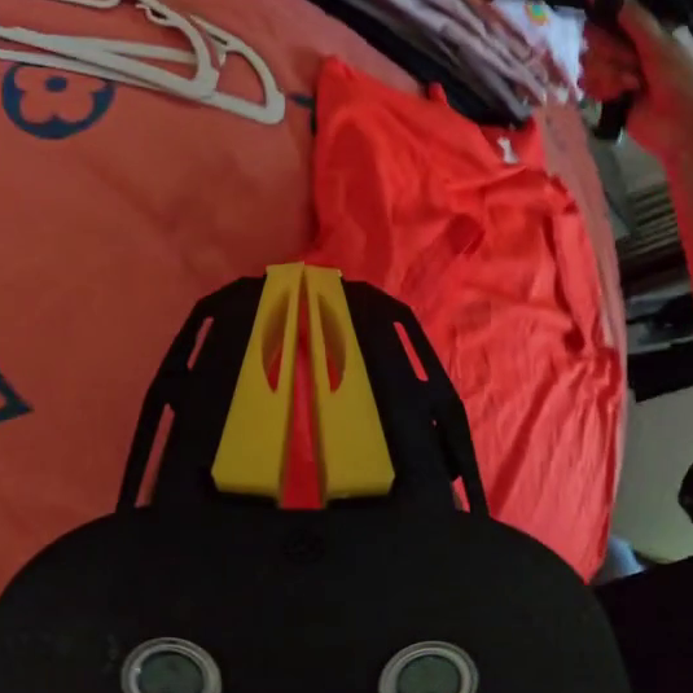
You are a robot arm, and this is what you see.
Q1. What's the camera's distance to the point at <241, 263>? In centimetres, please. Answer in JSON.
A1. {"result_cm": 19.2}

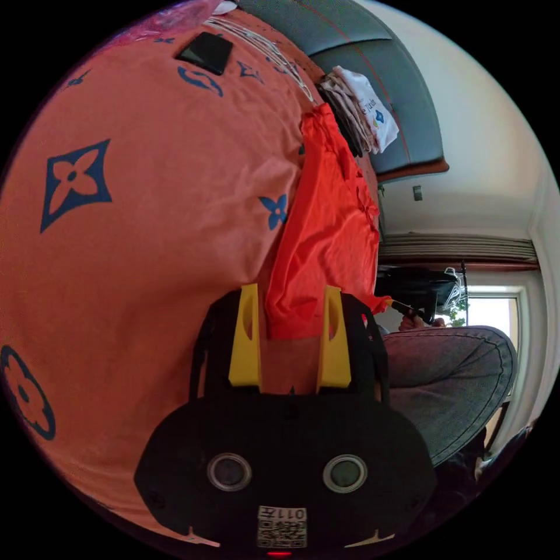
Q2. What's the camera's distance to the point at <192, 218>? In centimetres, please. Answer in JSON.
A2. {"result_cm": 10.8}

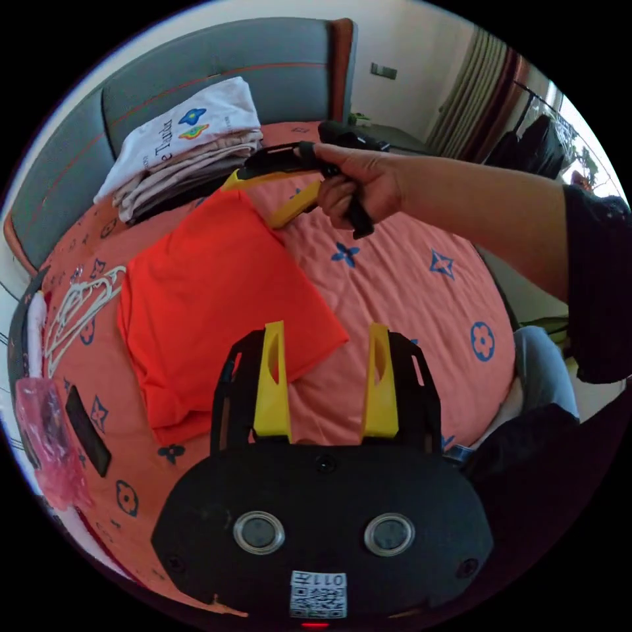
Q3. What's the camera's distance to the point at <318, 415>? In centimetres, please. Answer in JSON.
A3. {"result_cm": 19.3}

